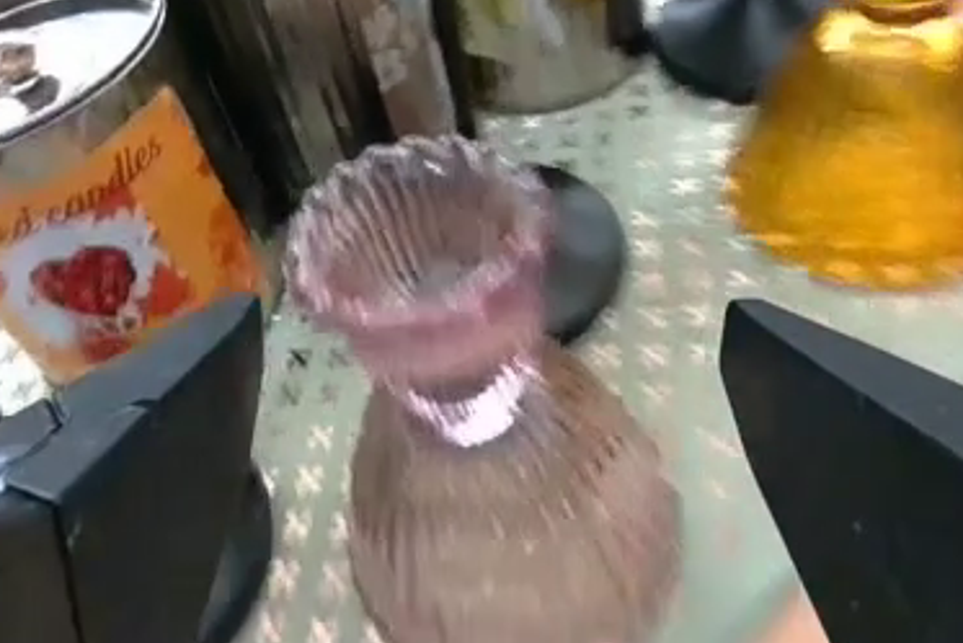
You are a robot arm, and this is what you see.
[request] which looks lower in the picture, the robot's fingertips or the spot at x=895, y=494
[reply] In the picture, the spot at x=895, y=494 appears lower than the robot's fingertips.
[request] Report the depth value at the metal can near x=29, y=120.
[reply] It's about 17 cm away.
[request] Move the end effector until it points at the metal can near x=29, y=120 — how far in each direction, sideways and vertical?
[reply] I'd say 9 cm left and 2 cm up.
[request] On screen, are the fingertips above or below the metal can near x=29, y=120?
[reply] The fingertips appear below the metal can near x=29, y=120 in the picture.
